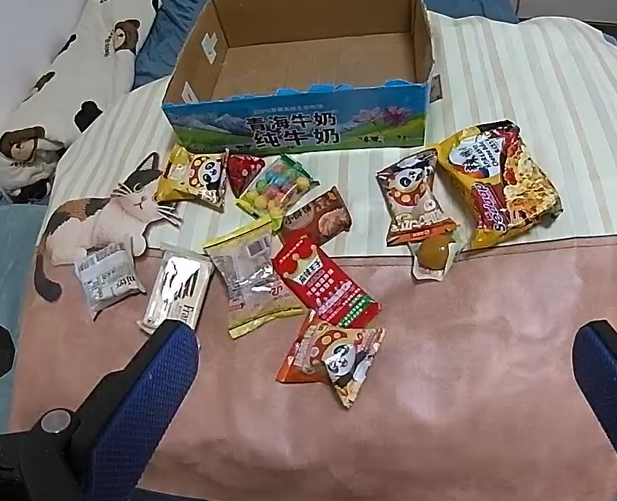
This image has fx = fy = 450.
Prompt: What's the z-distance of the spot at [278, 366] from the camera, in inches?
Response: Approx. 17.3 inches.

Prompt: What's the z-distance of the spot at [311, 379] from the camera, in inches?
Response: Approx. 16.5 inches.

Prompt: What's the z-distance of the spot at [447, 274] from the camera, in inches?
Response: Approx. 17.2 inches.

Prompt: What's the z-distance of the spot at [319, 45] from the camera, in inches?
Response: Approx. 24.8 inches.

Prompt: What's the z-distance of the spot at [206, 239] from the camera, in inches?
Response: Approx. 20.2 inches.

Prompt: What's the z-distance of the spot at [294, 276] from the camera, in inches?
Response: Approx. 18.7 inches.

